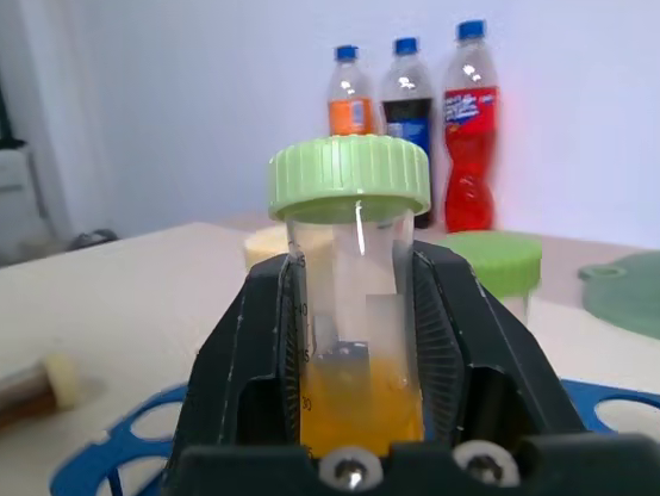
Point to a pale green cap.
(349, 173)
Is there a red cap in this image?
no
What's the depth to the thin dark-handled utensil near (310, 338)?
I don't see a thin dark-handled utensil.
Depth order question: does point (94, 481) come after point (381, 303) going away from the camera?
yes
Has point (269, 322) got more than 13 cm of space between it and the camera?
no
